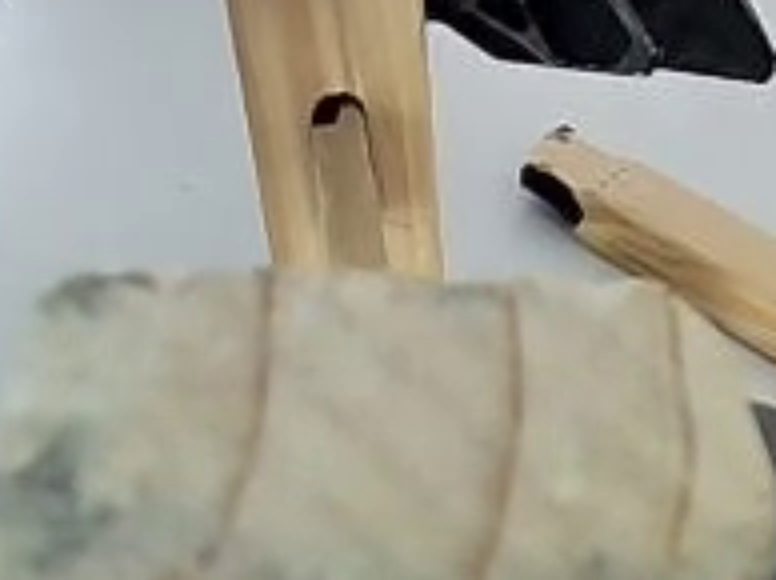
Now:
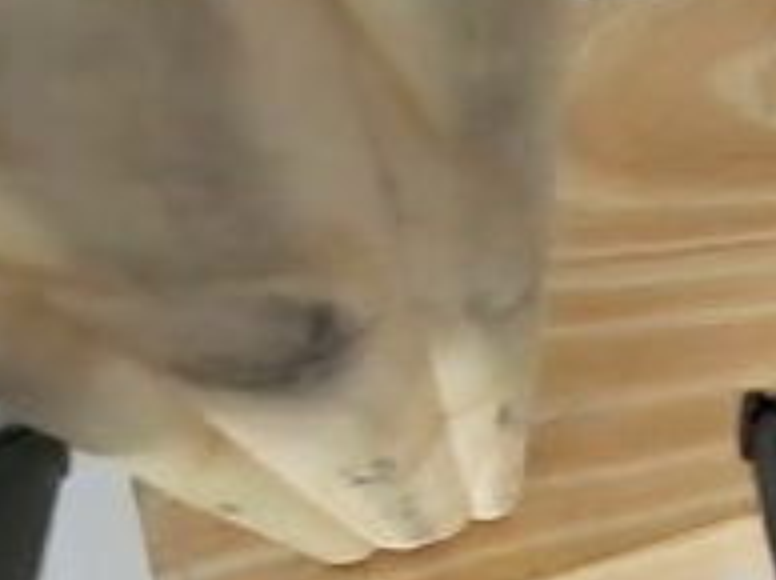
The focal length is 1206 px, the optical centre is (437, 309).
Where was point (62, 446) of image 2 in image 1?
on the gripper
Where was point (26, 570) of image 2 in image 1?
on the gripper
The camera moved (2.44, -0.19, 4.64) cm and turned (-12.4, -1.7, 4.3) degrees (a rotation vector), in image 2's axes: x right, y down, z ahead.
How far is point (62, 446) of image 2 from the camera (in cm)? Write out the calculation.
In image 1: it moves with the camera, so can't triangulate
Estimated depth ≈ 9.2 cm
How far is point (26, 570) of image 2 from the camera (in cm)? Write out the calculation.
In image 1: it moves with the camera, so can't triangulate
Estimated depth ≈ 8.8 cm
